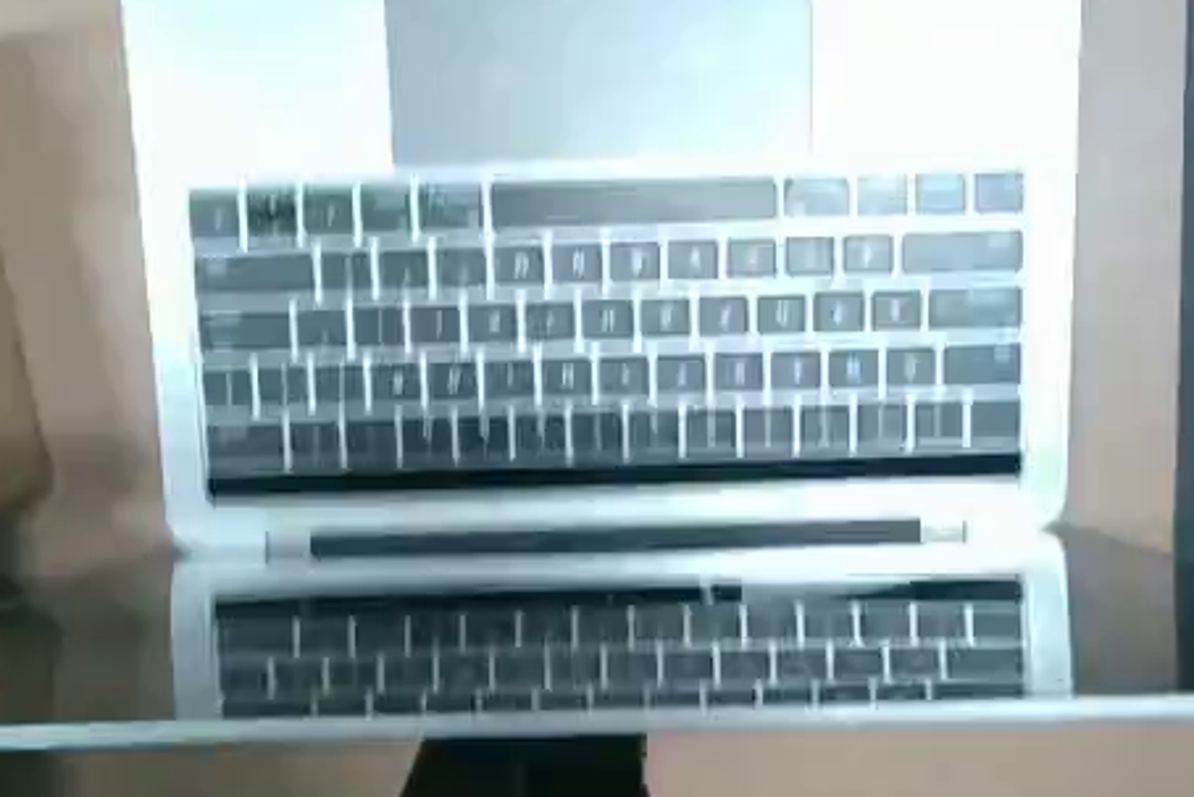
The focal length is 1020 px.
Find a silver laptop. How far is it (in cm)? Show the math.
Location: (608, 227)
Endpoints: (151, 316), (1069, 280)
Span in pixels = sqrt((1069 - 151)^2 + (316 - 280)^2) = 919 px
Real span ≈ 30.5 cm
Depth = focal length * real span / span in pixels = 1020 * 30.5 / 919 = 33.9 cm
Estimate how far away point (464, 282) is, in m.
0.336
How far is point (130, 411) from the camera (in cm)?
34.8
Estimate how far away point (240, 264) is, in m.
0.336
